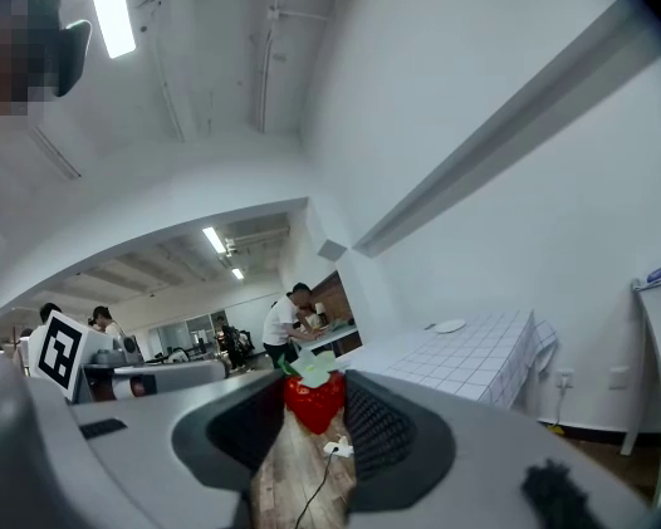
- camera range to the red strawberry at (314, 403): 90mm
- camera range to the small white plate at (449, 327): 821mm
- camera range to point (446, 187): 906mm
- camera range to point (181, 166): 1528mm
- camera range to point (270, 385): 88mm
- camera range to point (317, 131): 1660mm
